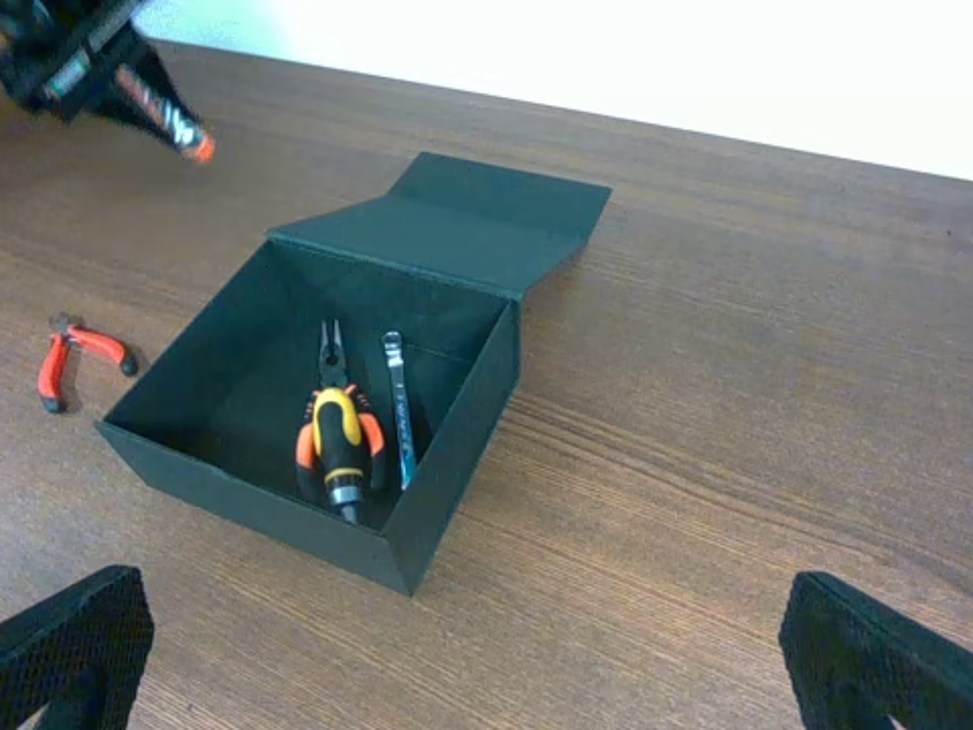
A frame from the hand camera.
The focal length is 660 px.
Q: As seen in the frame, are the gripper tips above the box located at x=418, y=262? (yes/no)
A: no
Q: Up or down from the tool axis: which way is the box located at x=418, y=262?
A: down
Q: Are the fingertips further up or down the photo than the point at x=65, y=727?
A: up
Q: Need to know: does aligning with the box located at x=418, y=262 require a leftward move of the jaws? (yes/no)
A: yes
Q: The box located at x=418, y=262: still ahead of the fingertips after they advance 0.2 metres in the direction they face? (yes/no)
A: yes
